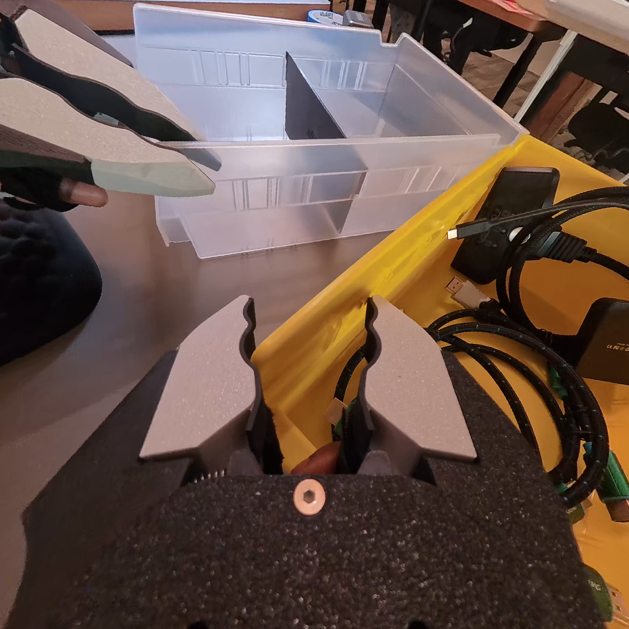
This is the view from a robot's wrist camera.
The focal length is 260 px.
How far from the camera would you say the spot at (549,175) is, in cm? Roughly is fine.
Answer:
20 centimetres
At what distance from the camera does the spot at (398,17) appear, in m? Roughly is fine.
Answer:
1.75 metres
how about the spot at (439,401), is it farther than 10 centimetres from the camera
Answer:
No
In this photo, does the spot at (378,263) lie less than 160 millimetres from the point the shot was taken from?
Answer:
Yes
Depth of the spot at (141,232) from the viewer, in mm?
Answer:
232 millimetres
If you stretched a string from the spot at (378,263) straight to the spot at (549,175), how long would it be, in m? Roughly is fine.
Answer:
0.18 metres
